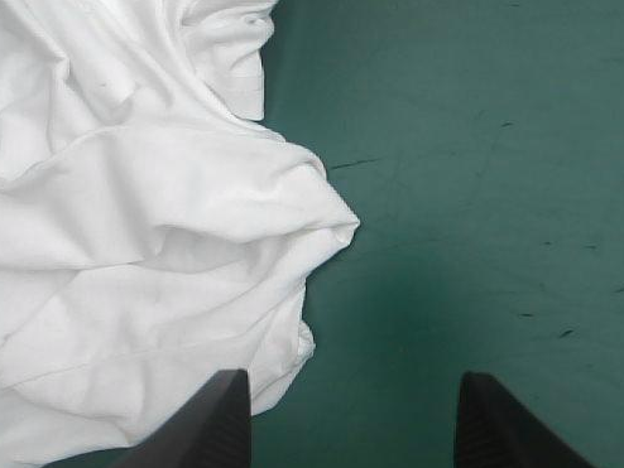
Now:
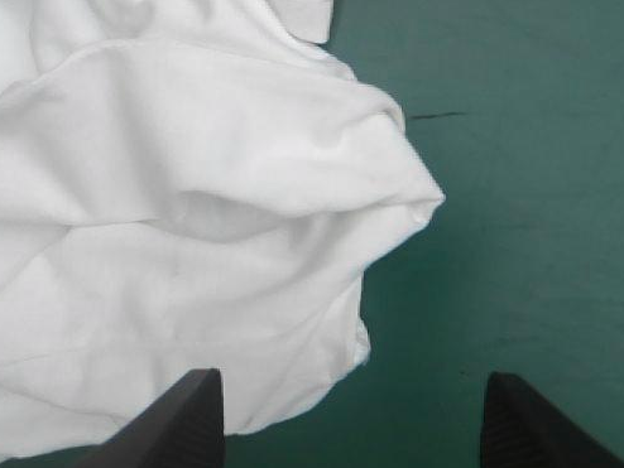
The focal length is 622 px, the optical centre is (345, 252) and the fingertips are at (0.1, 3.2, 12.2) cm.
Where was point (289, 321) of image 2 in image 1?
[245, 324]
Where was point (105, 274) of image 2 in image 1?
[105, 305]
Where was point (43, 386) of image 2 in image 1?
[58, 396]
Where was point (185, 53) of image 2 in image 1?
[154, 131]
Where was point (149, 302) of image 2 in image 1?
[139, 322]
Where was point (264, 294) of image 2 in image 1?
[226, 307]
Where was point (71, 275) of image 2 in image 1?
[79, 308]
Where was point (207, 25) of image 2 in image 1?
[169, 111]
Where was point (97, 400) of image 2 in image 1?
[100, 403]
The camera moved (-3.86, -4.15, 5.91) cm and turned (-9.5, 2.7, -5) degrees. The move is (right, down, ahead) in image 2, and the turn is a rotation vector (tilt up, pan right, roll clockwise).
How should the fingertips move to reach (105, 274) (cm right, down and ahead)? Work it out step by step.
In image 1: (105, 305)
Lens distortion: small
With the camera's turn undone = (105, 305) rotated by (9.5, -2.7, 5) degrees = (71, 179)
Parallax in y = 179 − 274 = -95 px
Pixels from centre = 179 − 252 = -73 px
Depth = (focal length × move down − pixels from centre × move ahead) ÷ parallax = (622 × (-4.15) − (-73) × 5.91) ÷ (-95) = (-2581.3 − (-431.43)) ÷ (-95) = -2149.87 ÷ (-95) = 22.6 cm
Right of the camera = (x − centre x) × depth ÷ focal length = (105 − 345) × 22.6 ÷ 622 = -8.7 cm
Down from the camera = (y − centre y) × depth ÷ focal length = (274 − 252) × 22.6 ÷ 622 = 0.8 cm
From the fingertips = (right, down, depth) − fingertips = (-8.7, 0.8, 22.6) − (0.1, 3.2, 12.2) = (-8.8, -2.4, 10.4) cm
Would the fingertips close on that exact spot? no
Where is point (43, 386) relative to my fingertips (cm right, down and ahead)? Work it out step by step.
In image 1: (58, 396)
Lens distortion: small
With the camera's turn undone = (58, 396) rotated by (9.5, -2.7, 5) degrees = (21, 266)
Parallax in y = 266 − 386 = -120 px
Pixels from centre = 266 − 252 = 14 px
Depth = (focal length × move down − pixels from centre × move ahead) ÷ parallax = (622 × (-4.15) − 14 × 5.91) ÷ (-120) = (-2581.3 − 82.74) ÷ (-120) = -2664.04 ÷ (-120) = 22.2 cm
Right of the camera = (x − centre x) × depth ÷ focal length = (43 − 345) × 22.2 ÷ 622 = -10.8 cm
Down from the camera = (y − centre y) × depth ÷ focal length = (386 − 252) × 22.2 ÷ 622 = 4.8 cm
From the fingertips = (right, down, depth) − fingertips = (-10.8, 4.8, 22.2) − (0.1, 3.2, 12.2) = (-10.9, 1.6, 10.0) cm
Would the fingertips close on that exact spot? no
